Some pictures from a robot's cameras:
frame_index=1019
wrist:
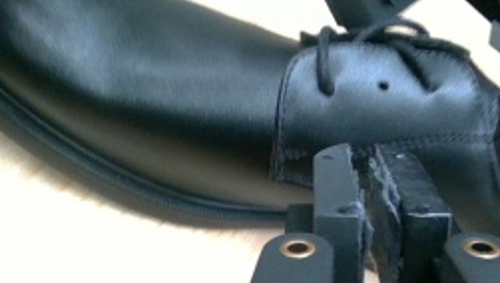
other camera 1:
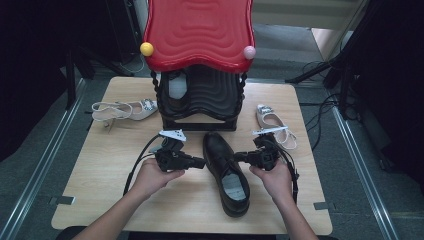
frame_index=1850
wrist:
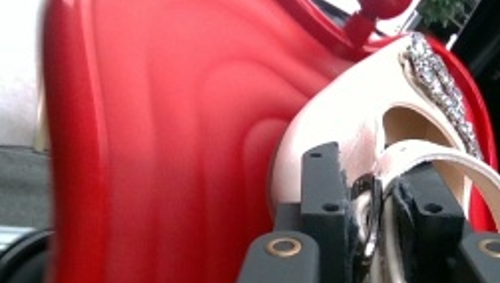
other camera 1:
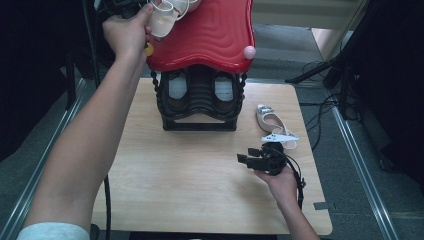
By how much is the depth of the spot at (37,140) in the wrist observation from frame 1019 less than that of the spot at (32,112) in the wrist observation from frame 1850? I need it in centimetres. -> 154.1 centimeters
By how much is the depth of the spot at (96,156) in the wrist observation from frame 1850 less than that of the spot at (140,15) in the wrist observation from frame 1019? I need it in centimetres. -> 3.3 centimeters
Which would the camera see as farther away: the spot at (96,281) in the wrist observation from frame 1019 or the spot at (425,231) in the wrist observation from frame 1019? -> the spot at (96,281) in the wrist observation from frame 1019
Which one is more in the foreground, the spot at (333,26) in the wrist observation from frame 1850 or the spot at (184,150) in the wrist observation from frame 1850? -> the spot at (184,150) in the wrist observation from frame 1850
